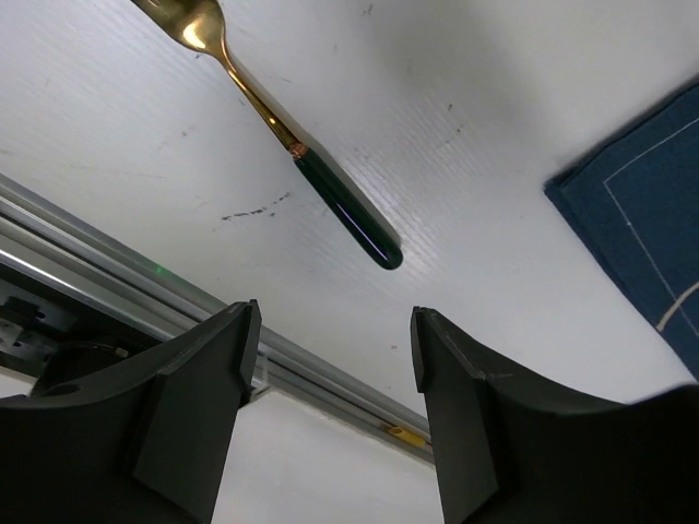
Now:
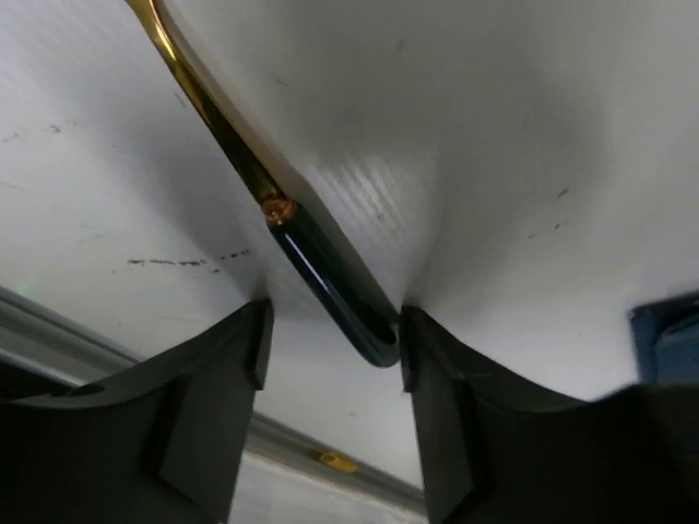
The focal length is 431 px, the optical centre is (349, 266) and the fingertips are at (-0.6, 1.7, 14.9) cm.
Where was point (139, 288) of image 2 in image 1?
[228, 241]
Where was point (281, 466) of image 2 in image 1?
[361, 432]
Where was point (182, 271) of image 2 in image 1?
[253, 219]
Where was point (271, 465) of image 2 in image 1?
[349, 432]
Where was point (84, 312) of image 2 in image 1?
[196, 272]
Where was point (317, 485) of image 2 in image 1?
[396, 455]
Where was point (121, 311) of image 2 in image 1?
[219, 266]
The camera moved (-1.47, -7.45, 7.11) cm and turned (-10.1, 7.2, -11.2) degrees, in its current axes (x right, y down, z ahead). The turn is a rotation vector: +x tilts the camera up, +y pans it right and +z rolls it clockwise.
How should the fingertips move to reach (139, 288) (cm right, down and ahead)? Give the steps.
In image 1: (228, 241)
Lens distortion: small
Without the rotation = (228, 241) rotated by (10.1, -7.2, 11.2) degrees = (178, 130)
Disparity in y = 130 - 288 = -158 px
Pixels from centre = 130 - 266 = -136 px
Depth = (focal length · move down - pixels from centre · move ahead) / disparity = (431 · (-7.45) - (-136) · 7.11) / (-158) = (-3210.95 - (-966.96)) / (-158) = -2243.99 / (-158) = 14.2 cm
Right of the camera = (x - centre x) · depth / focal length = (139 - 349) · 14.2 / 431 = -6.9 cm
Down from the camera = (y - centre y) · depth / focal length = (288 - 266) · 14.2 / 431 = 0.7 cm
From the fingertips = (right, down, depth) - fingertips = (-6.9, 0.7, 14.2) - (-0.6, 1.7, 14.9) = (-6.3, -1.0, -0.7) cm
Would the fingertips close on that exact spot? no
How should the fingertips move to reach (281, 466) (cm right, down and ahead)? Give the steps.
In image 1: (361, 432)
Lens distortion: small
Without the rotation = (361, 432) rotated by (10.1, -7.2, 11.2) degrees = (284, 345)
Disparity in y = 345 - 466 = -121 px
Pixels from centre = 345 - 266 = 79 px
Depth = (focal length · move down - pixels from centre · move ahead) / disparity = (431 · (-7.45) - 79 · 7.11) / (-121) = (-3210.95 - 561.69) / (-121) = -3772.64 / (-121) = 31.2 cm
Right of the camera ≈ -5.0 cm
Down from the camera ≈ 14.7 cm
From the fingertips = (right, down, depth) - fingertips = (-5.0, 14.7, 31.2) - (-0.6, 1.7, 14.9) = (-4.4, 13.0, 16.3) cm
Would the fingertips close on that exact spot? no
